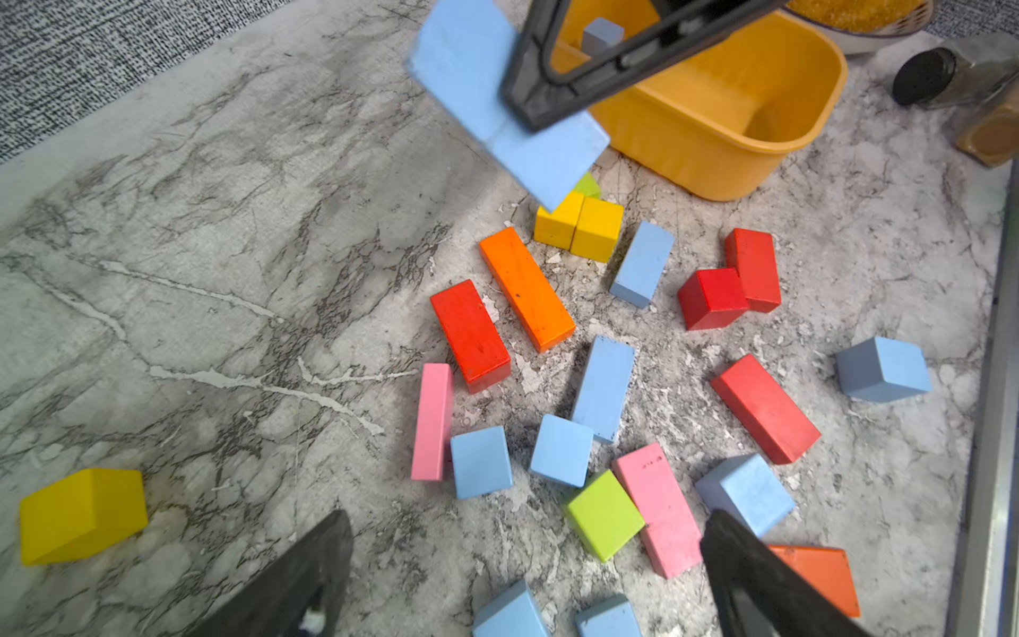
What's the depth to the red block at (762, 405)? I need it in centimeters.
21.8 cm
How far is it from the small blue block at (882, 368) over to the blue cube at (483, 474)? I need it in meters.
0.246 m
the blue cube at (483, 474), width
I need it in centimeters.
2.8 cm
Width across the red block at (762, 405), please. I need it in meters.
0.032 m
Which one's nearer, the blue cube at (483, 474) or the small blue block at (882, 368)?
The blue cube
